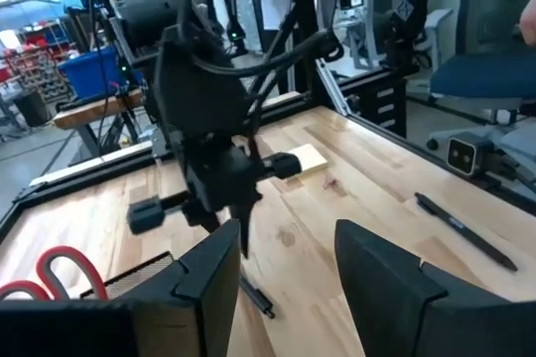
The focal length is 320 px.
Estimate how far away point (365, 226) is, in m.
0.406
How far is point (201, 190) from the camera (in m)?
0.269
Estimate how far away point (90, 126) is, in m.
1.698
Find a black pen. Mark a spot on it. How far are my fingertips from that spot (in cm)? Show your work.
Where the fingertips would meet: pixel (294, 237), depth ≈ 11.0 cm
Black pen: pixel (427, 204), depth ≈ 40.3 cm
Ahead = object depth - fingertip depth = 40.3 - 11.0 = 29.3 cm
Right of the fingertips ≈ 19.4 cm
Down from the fingertips ≈ 1.1 cm
Distance = √(ahead² + right² + down²) = √(29.3² + 19.4² + 1.1²) = 35.2 cm
